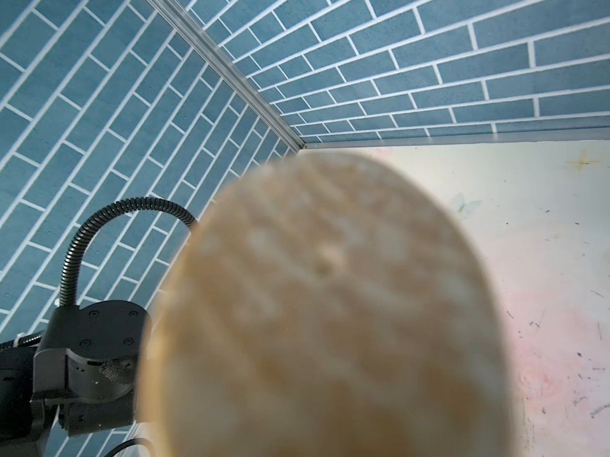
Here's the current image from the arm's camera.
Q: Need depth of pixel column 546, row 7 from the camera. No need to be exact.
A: 30cm
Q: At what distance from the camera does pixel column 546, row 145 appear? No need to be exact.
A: 38cm
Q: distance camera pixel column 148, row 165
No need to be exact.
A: 68cm
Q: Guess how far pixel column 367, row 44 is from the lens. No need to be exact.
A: 47cm
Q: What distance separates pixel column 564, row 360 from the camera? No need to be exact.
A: 26cm
